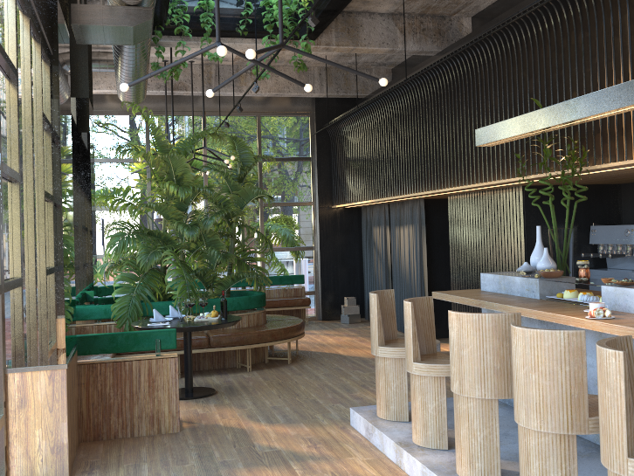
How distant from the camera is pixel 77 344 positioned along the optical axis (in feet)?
20.7

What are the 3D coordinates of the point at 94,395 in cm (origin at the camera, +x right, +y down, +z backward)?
(-177, 125, -635)

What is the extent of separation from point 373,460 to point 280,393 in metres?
2.52

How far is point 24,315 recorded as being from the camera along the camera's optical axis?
5.28m

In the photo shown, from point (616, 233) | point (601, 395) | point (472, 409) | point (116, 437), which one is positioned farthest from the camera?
point (616, 233)

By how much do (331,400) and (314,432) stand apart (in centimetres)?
117

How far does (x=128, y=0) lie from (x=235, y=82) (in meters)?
6.80

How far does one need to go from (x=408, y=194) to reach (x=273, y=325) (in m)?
2.46

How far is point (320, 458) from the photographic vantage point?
5.56 meters

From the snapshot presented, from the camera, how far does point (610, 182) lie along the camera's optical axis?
8.02 meters

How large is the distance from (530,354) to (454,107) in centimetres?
537

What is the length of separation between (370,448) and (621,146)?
2.92 metres

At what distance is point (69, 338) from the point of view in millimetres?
5662

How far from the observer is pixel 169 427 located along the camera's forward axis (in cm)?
648

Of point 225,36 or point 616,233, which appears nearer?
point 616,233

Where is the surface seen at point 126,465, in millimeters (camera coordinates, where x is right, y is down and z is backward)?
(-1344, 1610, -5622)

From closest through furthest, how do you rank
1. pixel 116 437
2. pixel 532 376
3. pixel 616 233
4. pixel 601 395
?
pixel 601 395 → pixel 532 376 → pixel 116 437 → pixel 616 233

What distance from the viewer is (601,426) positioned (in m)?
3.09

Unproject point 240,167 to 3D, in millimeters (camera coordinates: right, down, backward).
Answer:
(-1003, -934, -10237)

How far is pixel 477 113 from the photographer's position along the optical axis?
316 inches

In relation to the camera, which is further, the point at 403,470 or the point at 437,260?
the point at 437,260

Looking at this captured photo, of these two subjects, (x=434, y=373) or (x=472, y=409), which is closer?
(x=472, y=409)

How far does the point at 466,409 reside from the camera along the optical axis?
14.7 ft
